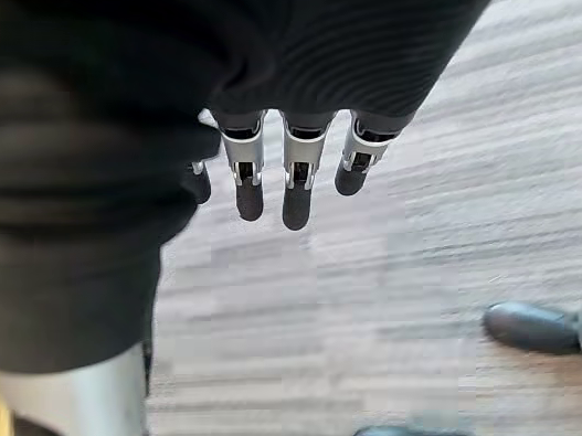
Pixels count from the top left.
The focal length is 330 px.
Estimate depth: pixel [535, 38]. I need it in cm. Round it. It's 57 cm away.
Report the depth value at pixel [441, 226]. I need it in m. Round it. Roughly 0.55 m.
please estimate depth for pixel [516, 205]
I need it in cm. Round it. I'd say 53 cm.
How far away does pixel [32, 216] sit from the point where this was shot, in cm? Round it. Pixel [32, 216] sits about 4 cm away.
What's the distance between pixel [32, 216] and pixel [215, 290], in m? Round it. Best guess: 0.65 m.
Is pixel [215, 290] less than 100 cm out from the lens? Yes.
